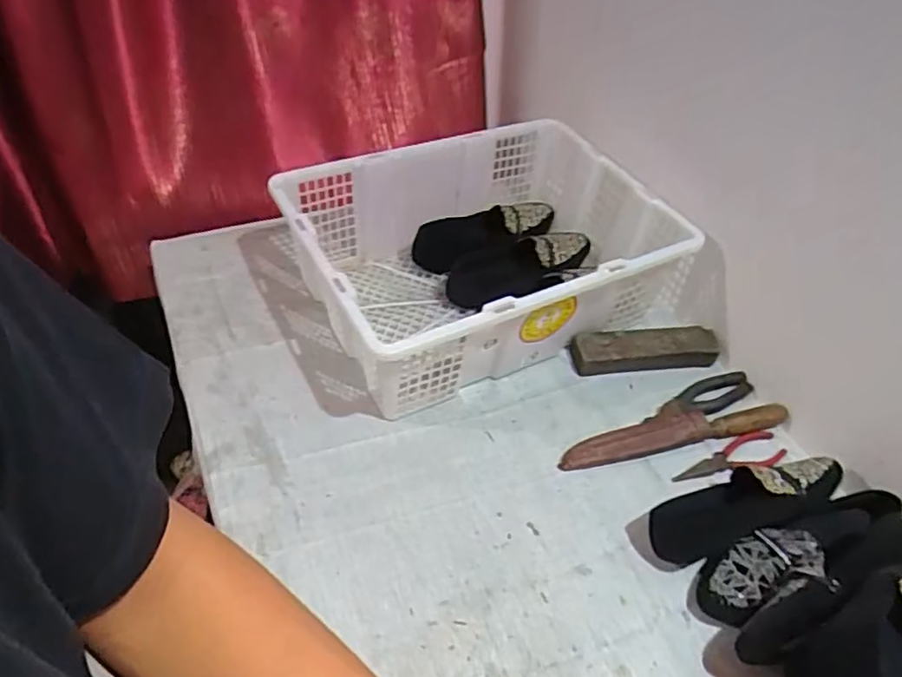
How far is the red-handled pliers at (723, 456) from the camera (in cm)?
78.9
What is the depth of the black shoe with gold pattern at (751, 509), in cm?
70.5
